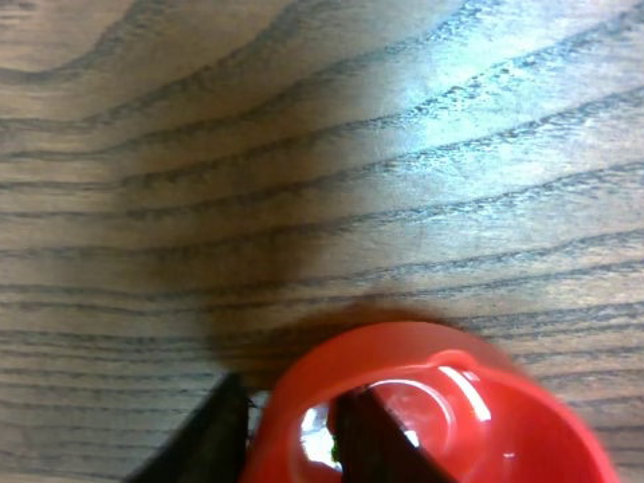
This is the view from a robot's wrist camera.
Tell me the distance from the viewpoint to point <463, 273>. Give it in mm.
~93 mm

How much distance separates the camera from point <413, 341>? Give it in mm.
~87 mm

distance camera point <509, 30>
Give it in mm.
~82 mm

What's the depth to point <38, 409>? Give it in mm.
~103 mm

